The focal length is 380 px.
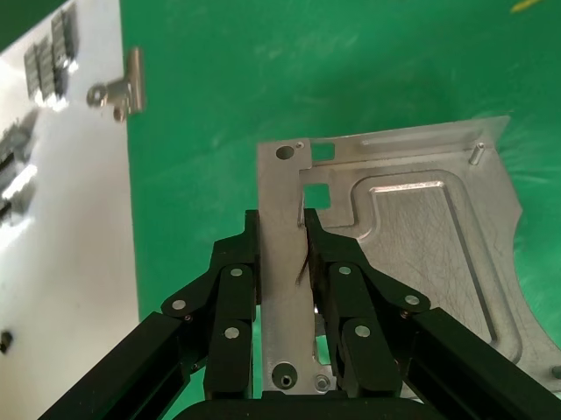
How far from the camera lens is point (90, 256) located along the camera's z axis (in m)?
0.428

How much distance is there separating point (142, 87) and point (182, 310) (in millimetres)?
259

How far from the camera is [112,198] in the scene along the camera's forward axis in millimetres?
437

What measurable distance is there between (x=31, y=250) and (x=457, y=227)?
0.511 m

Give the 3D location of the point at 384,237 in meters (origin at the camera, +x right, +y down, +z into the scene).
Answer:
(0.046, 0.013, 0.175)

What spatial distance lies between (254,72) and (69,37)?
45.8 cm

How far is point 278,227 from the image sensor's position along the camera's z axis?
0.155 meters

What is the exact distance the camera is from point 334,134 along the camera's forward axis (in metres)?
0.226

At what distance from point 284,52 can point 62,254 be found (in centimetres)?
36.8

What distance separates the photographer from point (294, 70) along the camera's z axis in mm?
251

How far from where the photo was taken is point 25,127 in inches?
21.94

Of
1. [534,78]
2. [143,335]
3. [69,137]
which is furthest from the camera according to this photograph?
[69,137]

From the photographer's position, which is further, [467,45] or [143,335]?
[467,45]

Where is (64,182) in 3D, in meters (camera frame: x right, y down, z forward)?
(-0.286, -0.037, 0.485)

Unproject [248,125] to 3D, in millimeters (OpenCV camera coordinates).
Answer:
(-22, -57, 256)

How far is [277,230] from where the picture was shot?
15.4 centimetres

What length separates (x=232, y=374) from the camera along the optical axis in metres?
0.083

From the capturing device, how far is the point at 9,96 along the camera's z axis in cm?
60.5

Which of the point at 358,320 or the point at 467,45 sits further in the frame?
the point at 467,45

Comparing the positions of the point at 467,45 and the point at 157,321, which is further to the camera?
the point at 467,45

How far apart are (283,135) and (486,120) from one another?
11.1cm

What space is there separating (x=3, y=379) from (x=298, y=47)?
19.77 inches

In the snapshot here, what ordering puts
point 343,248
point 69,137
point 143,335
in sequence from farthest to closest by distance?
point 69,137 → point 343,248 → point 143,335
